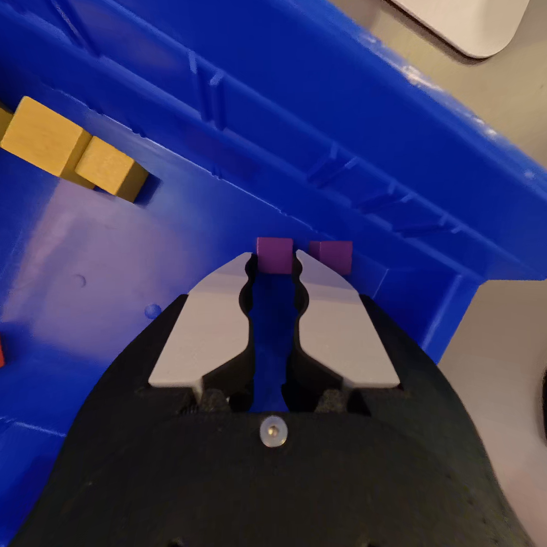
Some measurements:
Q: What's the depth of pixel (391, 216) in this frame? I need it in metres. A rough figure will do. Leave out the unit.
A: 0.10
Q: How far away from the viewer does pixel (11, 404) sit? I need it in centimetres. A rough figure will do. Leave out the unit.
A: 13
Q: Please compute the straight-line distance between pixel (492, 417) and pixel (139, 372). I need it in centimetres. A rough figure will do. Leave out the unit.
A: 28
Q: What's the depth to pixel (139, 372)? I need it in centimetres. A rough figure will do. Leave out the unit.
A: 6
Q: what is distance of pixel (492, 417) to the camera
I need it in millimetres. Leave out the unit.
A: 198
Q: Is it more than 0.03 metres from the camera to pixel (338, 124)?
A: Yes
